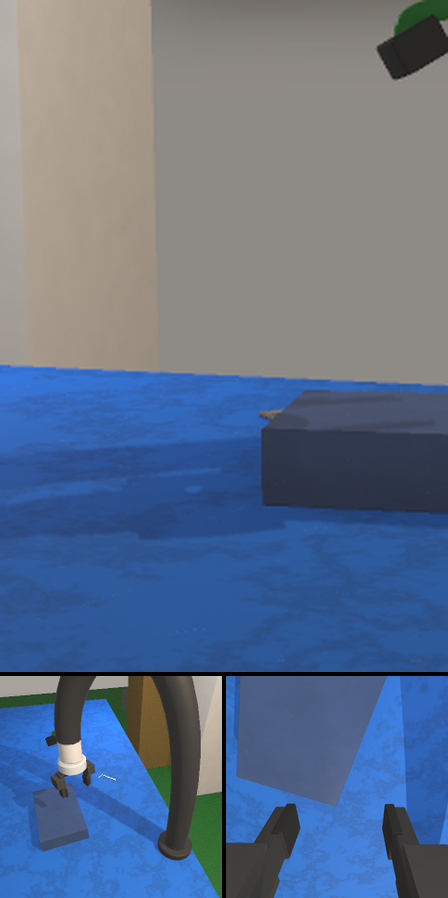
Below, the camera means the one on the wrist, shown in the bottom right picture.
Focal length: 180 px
Question: Tell me the distance from the camera to the box near <303, 731>. (Unit: m) Answer in a sentence.
Answer: The depth of the box near <303, 731> is 0.194 m.

Question: Between point <268, 683> and point <328, 850>, how far is it? (Unit: m) Answer in a sentence.
Answer: The 3D distance between point <328, 850> and point <268, 683> comes to 0.288 m.

Question: Which is farther out, point <268, 683> or point <342, 887>? Answer in a sentence.
Answer: In this photo, of point <268, 683> and point <342, 887>, the more distant one is point <342, 887>.

Question: How far would I have to move to get from point <342, 887> to the box near <303, 731> in a straight line? (Unit: m) Answer in a sentence.
Answer: The distance of point <342, 887> from the box near <303, 731> is about 0.367 m.

Question: Can you tell how far point <380, 710> is from the camera? (Unit: m) Answer in a sentence.
Answer: The depth at point <380, 710> is 0.215 m.

Question: Judge whether point <237, 827> lies more than 0.2 m away from the camera.
Answer: yes

Question: At what distance from the camera does point <349, 706> appear? (Unit: m) Answer in a sentence.
Answer: The camera sees point <349, 706> at a depth of 0.178 m.

